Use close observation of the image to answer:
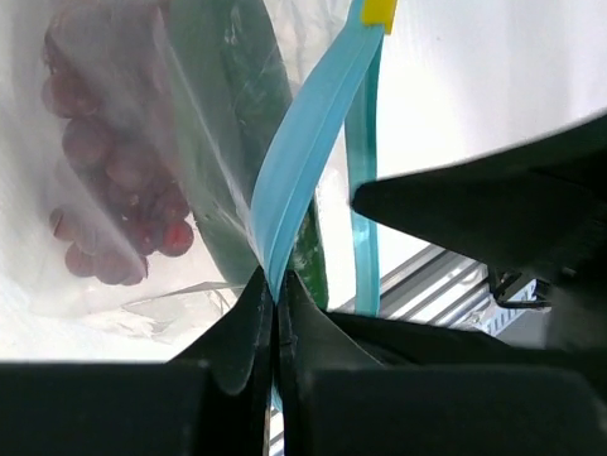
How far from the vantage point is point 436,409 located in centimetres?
3.3

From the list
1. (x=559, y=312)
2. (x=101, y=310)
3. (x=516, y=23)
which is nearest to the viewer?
(x=559, y=312)

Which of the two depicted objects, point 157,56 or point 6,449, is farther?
point 157,56

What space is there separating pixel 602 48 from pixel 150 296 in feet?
1.593

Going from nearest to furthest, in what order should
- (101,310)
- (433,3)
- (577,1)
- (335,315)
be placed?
(335,315), (101,310), (433,3), (577,1)

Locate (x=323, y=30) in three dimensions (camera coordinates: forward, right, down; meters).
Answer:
(0.300, 0.012, -0.121)

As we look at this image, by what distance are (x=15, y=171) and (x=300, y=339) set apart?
219 mm

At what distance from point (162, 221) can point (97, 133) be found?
5.9cm

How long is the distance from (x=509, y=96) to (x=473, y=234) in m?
0.315

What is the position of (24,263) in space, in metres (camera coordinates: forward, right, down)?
(0.263, -0.153, 0.019)

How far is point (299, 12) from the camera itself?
29.2 centimetres

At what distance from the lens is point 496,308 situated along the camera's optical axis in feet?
1.776

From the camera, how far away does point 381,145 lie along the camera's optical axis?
374 mm

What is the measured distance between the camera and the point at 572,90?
48.6 cm

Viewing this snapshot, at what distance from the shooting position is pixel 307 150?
136 millimetres

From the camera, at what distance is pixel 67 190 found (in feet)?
0.860

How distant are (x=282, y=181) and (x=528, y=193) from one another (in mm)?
75

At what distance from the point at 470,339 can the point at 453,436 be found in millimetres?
93

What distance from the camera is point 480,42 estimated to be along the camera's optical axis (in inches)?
15.51

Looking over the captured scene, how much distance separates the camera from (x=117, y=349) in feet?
1.026

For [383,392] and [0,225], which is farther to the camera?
[0,225]

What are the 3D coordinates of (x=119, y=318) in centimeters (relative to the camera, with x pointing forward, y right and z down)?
(30.6, -11.6, 5.7)
